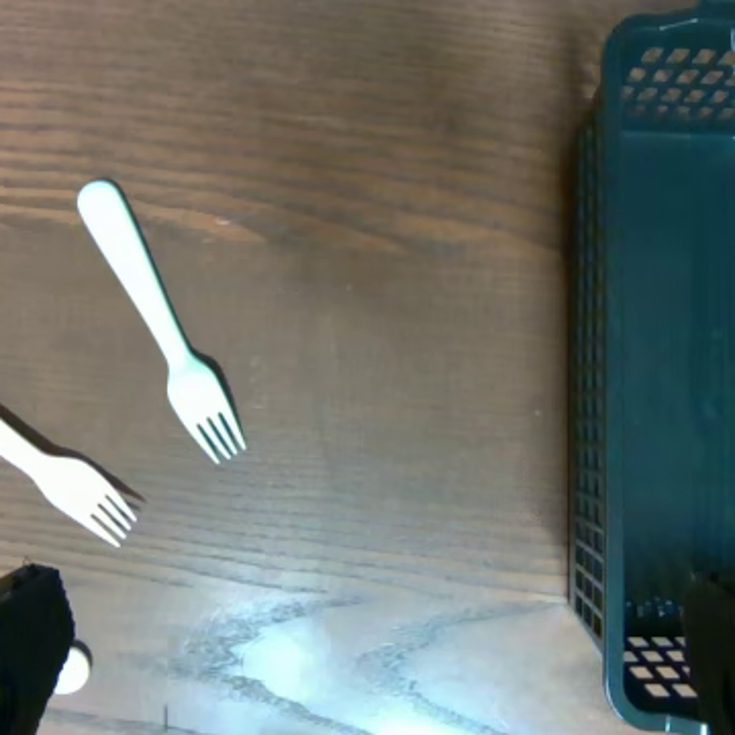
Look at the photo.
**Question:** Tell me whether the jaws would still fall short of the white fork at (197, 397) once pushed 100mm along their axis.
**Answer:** Yep

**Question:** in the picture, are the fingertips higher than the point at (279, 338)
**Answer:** Nope

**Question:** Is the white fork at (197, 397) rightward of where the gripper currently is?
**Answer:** Nope

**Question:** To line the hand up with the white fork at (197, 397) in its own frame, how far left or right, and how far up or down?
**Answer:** 87mm left, 90mm down

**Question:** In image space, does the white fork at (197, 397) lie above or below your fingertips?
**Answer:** Above

